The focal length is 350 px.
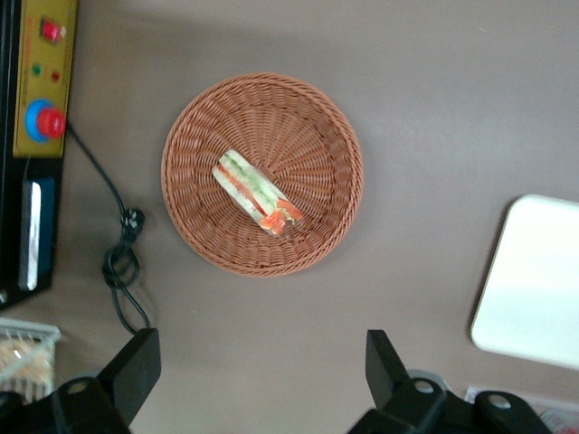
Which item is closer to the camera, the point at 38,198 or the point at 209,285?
the point at 38,198

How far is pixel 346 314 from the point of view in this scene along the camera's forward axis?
0.60 metres

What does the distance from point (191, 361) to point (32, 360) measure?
0.900 feet

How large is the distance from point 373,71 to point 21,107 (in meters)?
0.48

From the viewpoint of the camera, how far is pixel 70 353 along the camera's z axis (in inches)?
24.76

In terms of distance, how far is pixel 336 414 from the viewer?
24.86 inches

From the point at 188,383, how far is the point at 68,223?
348 mm

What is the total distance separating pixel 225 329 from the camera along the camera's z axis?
60.9 cm

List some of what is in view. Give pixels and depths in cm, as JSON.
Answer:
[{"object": "tray", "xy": [534, 281], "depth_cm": 57.2}, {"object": "basket", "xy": [317, 237], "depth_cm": 54.4}]

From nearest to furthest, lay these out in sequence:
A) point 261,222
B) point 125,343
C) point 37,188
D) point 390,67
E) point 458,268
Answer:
point 261,222, point 37,188, point 390,67, point 458,268, point 125,343

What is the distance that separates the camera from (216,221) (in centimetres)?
56.2

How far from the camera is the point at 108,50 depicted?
0.53m

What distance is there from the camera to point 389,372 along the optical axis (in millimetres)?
114

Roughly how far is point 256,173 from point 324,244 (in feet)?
0.48

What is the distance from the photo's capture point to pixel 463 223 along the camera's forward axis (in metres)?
0.56

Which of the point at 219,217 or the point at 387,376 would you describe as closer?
the point at 387,376

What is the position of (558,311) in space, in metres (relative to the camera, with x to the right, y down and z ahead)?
(0.443, 0.149, 0.580)

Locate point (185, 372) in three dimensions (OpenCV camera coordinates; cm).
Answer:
(-19.2, 27.0, 62.6)
